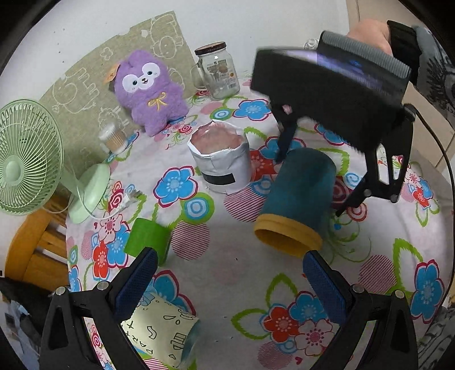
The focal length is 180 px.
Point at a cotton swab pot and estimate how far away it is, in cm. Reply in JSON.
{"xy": [112, 138], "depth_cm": 35.0}
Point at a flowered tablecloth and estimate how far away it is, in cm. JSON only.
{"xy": [233, 265], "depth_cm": 18.3}
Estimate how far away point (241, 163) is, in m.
0.194
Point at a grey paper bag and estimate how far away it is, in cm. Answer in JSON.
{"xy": [220, 162], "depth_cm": 18.0}
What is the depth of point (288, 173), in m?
0.164
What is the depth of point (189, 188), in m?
0.256
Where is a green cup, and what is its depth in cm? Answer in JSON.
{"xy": [148, 239], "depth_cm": 17.8}
